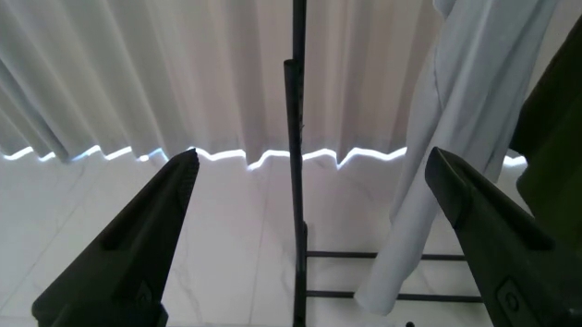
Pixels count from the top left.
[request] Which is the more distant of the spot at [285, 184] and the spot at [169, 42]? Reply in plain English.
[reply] Of the spot at [285, 184] and the spot at [169, 42], the one farther from the camera is the spot at [285, 184].
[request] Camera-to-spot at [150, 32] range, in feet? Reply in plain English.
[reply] The distance from the camera to the spot at [150, 32] is 3.7 feet.
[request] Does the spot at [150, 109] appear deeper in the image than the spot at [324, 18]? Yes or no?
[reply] Yes.
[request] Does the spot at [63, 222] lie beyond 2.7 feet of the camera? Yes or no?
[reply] Yes.
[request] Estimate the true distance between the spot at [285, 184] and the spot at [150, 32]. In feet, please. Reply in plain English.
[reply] The Euclidean distance from the spot at [285, 184] to the spot at [150, 32] measures 2.6 feet.
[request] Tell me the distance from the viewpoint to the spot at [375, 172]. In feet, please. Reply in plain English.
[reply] The camera is separated from the spot at [375, 172] by 4.5 feet.
